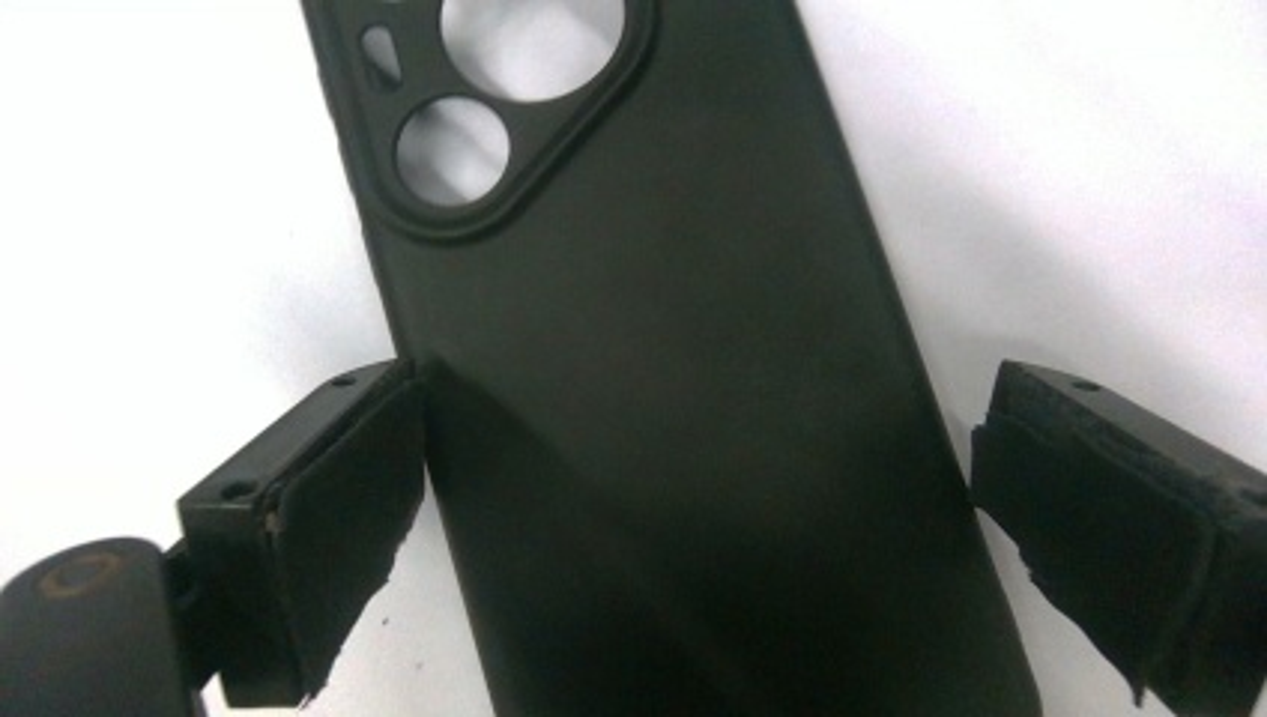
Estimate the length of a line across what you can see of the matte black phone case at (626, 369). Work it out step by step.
True size ≈ 6.4 cm
Edge pixels: (429, 424), (896, 295)
Size in pixels = √((896 − 429)² + (424 − 295)²) = 484 px
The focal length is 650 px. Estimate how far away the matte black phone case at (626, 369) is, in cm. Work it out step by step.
Depth = focal length × true size / size in pixels = 650 × 6.4 / 484 = 8.6 cm
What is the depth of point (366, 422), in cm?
7.3
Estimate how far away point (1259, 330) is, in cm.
10.5
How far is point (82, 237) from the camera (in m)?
0.109
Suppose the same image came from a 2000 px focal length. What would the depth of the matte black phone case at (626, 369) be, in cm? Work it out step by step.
Depth = focal length × true size / size in pixels = 2000 × 6.4 / 484 = 26.4 cm
